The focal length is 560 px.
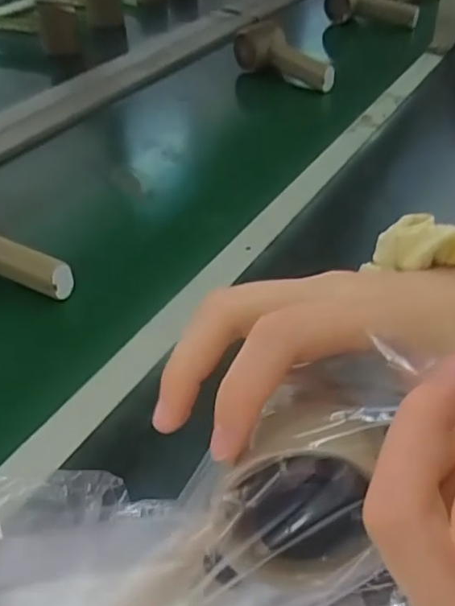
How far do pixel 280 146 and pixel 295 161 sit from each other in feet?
0.229

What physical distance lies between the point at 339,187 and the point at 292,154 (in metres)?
0.467

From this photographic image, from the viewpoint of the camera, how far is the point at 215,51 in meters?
0.939

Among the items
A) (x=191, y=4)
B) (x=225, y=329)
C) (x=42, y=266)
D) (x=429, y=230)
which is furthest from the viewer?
(x=191, y=4)

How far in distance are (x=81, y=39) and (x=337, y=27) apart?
0.463 meters

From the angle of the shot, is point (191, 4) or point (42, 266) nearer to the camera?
point (42, 266)

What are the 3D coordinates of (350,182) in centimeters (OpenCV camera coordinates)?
(13.0, -12.5, 59.6)

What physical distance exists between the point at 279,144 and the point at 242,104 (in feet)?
0.357

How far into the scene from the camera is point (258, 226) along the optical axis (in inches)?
21.23

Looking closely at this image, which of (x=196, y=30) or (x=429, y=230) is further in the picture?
(x=196, y=30)

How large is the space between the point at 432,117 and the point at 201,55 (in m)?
0.389

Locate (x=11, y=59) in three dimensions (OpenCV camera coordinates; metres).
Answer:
(-0.353, -0.397, 1.018)

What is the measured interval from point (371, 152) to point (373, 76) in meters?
0.455

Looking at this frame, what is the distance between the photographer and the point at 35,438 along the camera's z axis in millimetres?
354

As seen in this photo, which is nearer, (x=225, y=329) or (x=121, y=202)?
(x=225, y=329)

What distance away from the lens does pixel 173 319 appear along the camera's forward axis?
0.423 m

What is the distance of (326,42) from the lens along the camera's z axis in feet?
3.430

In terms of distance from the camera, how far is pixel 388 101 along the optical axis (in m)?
0.767

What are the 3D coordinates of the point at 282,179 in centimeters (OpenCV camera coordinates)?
(10.2, -22.2, 104.6)

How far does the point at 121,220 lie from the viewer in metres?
0.649

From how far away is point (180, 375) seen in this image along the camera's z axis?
7.38 inches

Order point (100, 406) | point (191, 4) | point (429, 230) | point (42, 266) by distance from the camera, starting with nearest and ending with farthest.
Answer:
point (429, 230)
point (100, 406)
point (42, 266)
point (191, 4)

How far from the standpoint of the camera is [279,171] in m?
1.045
